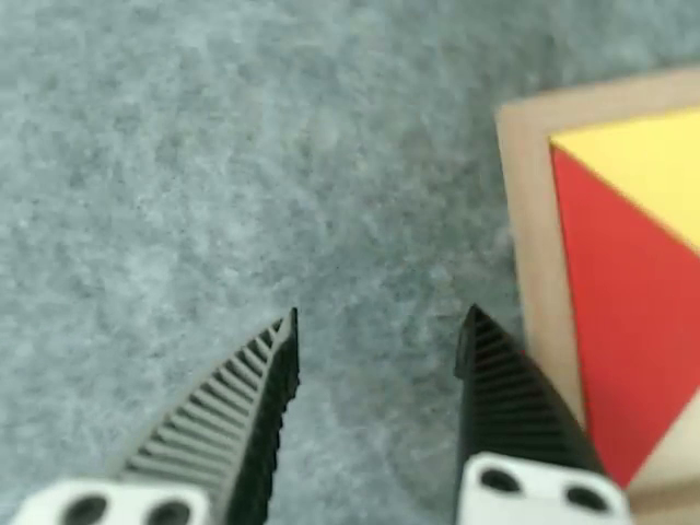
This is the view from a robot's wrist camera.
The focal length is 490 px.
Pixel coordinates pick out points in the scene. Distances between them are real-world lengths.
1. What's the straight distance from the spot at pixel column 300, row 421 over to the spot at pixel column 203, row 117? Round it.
about 0.09 m
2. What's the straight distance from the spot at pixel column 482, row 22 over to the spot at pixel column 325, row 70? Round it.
about 0.04 m
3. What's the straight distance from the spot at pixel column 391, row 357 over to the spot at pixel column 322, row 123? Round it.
about 0.07 m
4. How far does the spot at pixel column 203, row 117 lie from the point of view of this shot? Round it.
about 0.13 m
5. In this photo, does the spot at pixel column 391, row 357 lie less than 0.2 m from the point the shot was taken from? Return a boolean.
true
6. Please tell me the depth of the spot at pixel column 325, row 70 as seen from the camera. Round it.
about 0.13 m
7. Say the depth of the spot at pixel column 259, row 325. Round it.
about 0.14 m
